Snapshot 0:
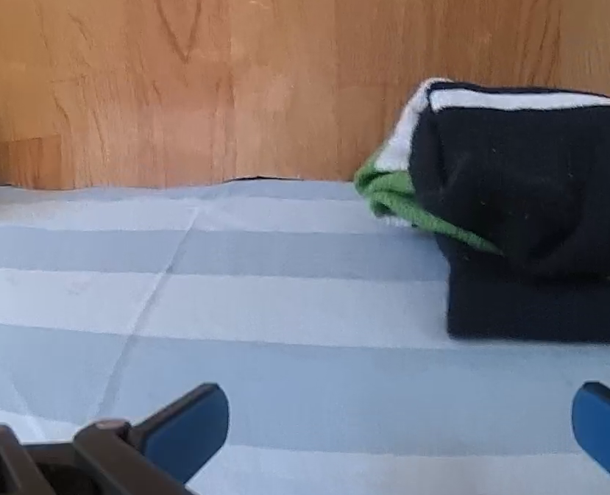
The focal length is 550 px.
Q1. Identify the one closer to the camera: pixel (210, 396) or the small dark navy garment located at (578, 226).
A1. Pixel (210, 396)

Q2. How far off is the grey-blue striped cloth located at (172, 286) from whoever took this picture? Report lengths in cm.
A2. 31 cm

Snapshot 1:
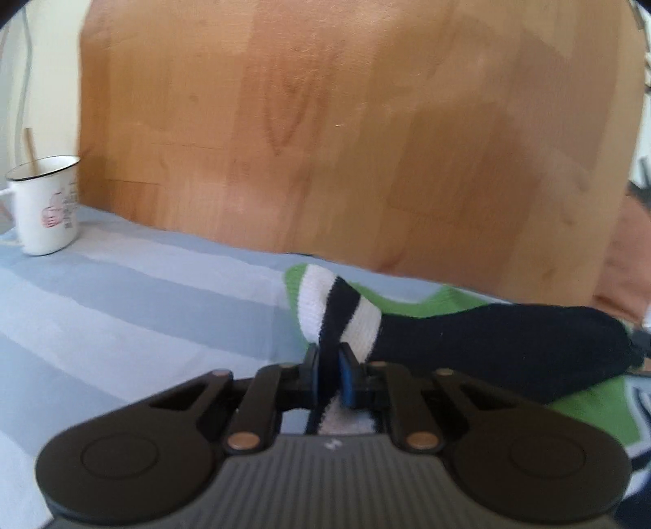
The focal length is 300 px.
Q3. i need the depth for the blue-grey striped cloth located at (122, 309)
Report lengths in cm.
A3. 19 cm

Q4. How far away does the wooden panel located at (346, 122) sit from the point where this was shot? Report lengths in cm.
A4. 28 cm

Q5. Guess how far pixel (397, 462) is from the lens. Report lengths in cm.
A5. 5 cm

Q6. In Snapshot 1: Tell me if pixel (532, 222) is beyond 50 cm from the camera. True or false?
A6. False

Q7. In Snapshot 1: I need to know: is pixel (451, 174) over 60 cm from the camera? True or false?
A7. False

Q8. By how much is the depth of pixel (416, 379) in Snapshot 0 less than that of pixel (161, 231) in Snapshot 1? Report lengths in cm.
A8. 7 cm

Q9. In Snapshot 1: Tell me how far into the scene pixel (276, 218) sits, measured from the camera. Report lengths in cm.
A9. 32 cm

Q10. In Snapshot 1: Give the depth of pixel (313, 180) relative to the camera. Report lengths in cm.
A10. 31 cm

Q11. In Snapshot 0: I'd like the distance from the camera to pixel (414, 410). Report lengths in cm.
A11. 21 cm

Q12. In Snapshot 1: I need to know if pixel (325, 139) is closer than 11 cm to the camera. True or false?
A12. False

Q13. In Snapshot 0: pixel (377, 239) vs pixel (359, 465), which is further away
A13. Pixel (377, 239)

